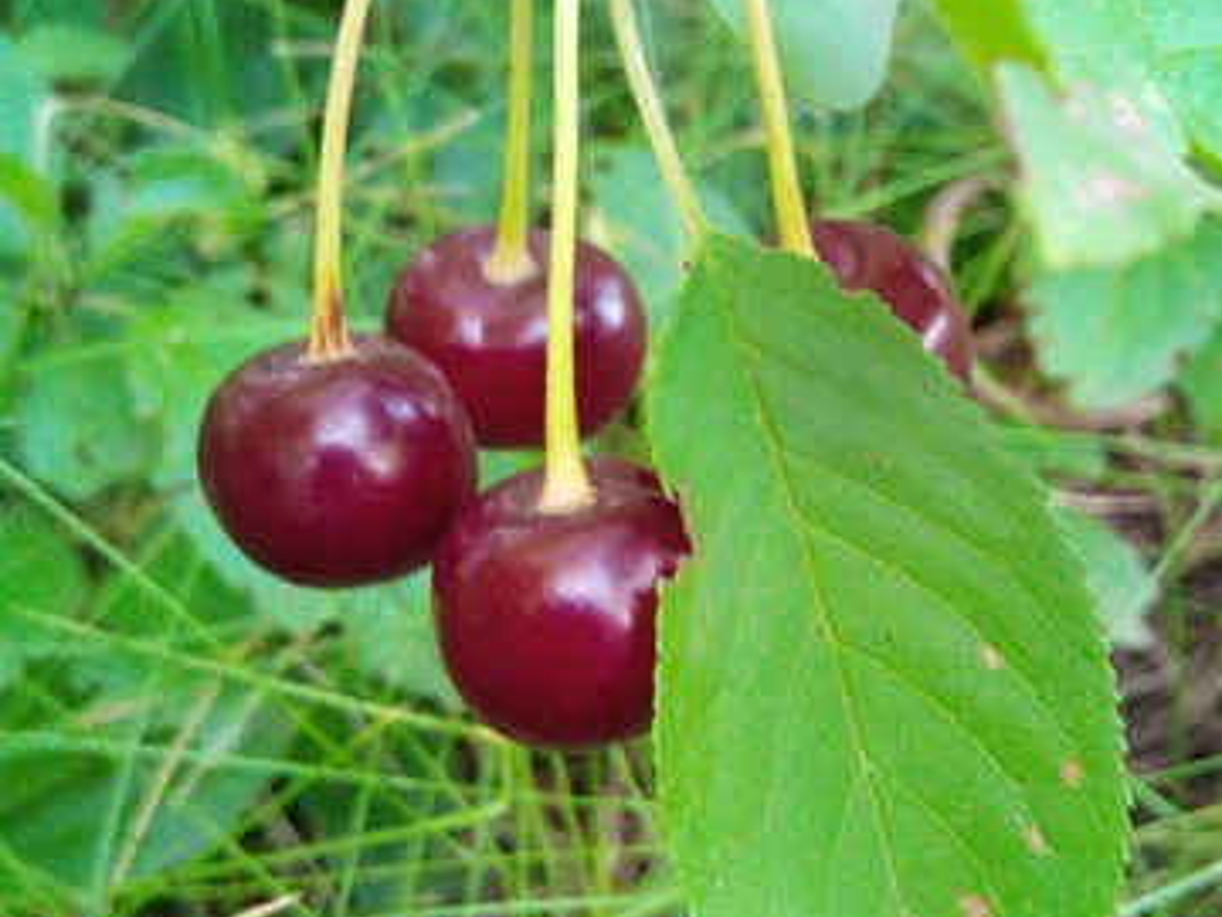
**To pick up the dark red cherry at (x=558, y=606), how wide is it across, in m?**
0.02

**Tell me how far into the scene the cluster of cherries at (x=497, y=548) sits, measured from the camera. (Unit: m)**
0.17

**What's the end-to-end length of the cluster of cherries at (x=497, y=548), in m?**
0.05

